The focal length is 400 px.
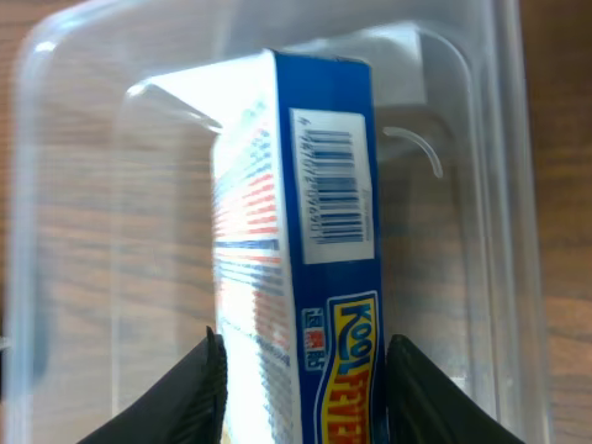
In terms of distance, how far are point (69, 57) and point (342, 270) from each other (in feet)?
0.83

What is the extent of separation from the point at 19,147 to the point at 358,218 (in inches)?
10.56

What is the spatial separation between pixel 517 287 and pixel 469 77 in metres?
0.09

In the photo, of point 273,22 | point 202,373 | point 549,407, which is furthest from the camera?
point 273,22

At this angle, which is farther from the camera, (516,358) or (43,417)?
(43,417)

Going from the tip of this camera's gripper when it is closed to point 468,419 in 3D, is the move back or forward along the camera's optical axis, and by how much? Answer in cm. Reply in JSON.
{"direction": "back", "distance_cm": 3.5}

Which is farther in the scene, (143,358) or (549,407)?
(143,358)

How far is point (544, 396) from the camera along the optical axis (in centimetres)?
15.0

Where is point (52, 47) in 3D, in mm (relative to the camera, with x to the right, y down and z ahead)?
(-156, -112, 257)

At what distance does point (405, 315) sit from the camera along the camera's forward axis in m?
0.17

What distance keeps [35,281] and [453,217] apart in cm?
24.8

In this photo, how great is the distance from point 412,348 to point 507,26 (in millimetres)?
144

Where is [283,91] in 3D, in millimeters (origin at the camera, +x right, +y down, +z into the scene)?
(-3, -27, 84)

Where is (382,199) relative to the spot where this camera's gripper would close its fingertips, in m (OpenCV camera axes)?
(0.036, -0.045, 0.081)

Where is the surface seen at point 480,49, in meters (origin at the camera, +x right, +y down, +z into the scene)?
(0.077, -0.072, 0.164)

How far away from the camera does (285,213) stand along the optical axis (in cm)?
8.2

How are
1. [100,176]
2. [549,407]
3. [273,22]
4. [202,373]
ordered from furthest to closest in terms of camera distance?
[100,176], [273,22], [549,407], [202,373]

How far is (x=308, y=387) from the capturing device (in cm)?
7.9

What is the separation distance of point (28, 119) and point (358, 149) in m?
0.26

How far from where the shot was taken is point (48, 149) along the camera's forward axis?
10.01 inches

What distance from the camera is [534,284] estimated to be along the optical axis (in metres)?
0.15

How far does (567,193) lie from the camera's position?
0.15 metres

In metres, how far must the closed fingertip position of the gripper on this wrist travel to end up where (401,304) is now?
0.09

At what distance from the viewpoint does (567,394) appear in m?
0.15

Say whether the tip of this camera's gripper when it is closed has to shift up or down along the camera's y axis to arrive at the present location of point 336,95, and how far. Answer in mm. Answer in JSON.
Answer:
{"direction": "up", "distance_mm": 62}

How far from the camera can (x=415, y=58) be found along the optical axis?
173 mm

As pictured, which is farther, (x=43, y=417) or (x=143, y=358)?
(x=43, y=417)
